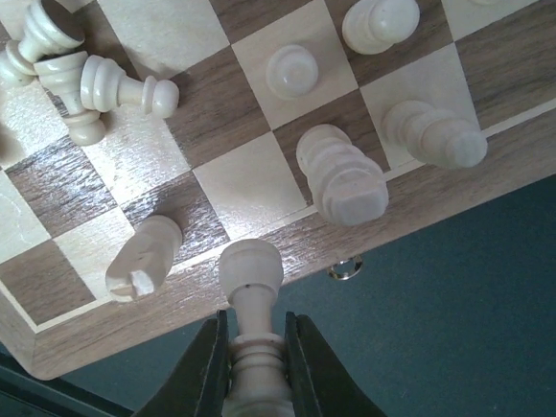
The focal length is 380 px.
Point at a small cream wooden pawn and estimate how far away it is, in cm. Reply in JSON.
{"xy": [60, 72], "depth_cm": 10.8}
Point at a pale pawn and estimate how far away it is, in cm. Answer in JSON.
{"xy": [52, 32], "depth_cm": 10.2}
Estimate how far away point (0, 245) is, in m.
0.14
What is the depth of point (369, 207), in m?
0.07
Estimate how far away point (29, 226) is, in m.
0.14
